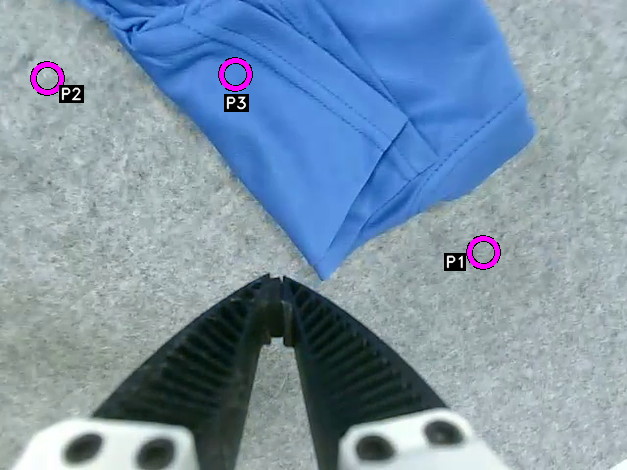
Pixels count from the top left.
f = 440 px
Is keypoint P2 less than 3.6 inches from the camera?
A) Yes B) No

B

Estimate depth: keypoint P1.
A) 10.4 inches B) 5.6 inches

A

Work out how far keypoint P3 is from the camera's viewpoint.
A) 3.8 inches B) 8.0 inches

B

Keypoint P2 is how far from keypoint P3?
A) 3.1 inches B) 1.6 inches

A

